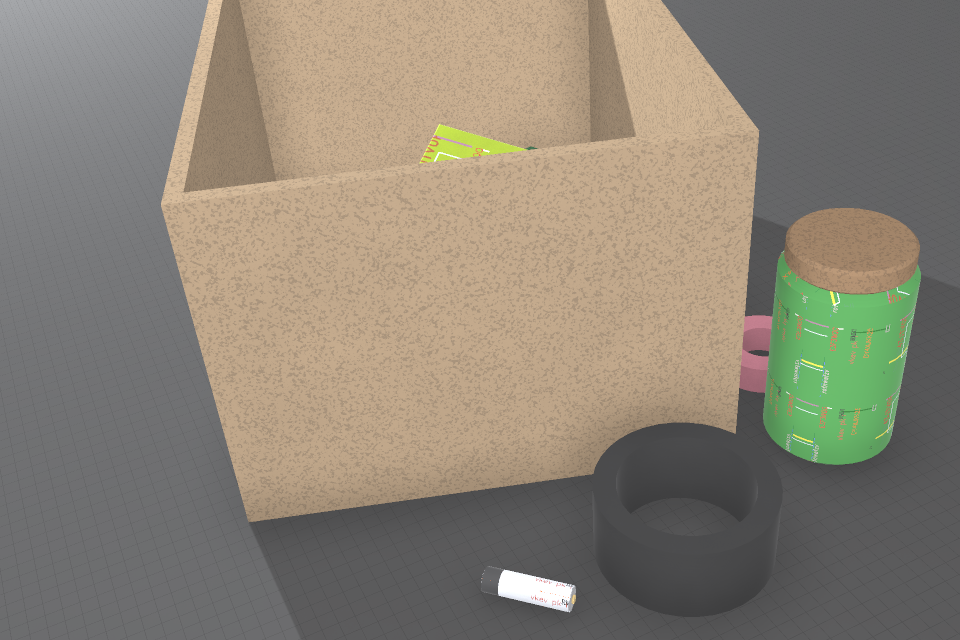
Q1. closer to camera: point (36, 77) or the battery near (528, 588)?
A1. the battery near (528, 588)

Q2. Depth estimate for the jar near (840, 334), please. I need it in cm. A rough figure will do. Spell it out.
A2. sixty-one centimetres

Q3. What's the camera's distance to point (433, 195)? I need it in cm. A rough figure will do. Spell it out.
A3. fifty-six centimetres

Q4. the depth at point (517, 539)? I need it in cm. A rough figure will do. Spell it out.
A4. sixty-four centimetres

